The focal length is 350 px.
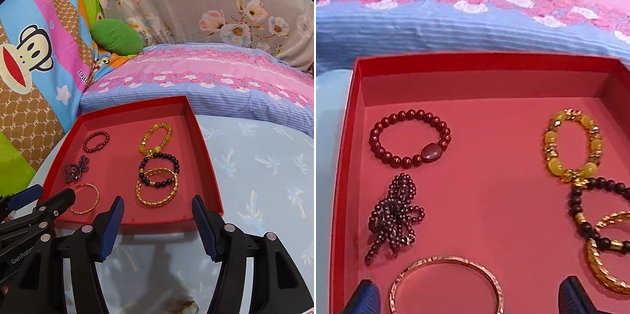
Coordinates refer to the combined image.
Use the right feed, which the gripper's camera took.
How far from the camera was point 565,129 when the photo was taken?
0.29 meters

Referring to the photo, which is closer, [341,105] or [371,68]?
[371,68]

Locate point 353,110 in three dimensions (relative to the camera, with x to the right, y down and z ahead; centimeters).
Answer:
(-8.4, -3.4, 23.5)

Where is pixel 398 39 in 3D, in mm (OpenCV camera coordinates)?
(-81, -131, 362)

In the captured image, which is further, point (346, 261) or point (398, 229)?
point (398, 229)

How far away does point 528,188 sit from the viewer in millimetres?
242

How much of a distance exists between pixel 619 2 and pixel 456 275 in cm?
51.4

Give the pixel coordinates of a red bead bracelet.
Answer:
(410, 139)

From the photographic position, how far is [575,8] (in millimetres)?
430

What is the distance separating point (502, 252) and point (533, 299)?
35mm

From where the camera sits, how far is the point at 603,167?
0.26 meters

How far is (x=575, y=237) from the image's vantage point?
215mm

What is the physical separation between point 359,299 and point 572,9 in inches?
17.58

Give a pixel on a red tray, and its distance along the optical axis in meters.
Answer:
(499, 186), 0.241 meters

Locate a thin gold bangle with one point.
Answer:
[446, 302]

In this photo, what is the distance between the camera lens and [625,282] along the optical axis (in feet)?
0.61

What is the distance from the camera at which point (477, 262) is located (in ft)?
0.65

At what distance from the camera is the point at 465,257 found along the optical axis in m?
0.20

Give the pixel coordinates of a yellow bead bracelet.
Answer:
(573,147)

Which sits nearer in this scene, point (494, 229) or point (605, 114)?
point (494, 229)

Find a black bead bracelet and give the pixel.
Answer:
(609,214)

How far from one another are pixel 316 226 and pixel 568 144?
0.20m
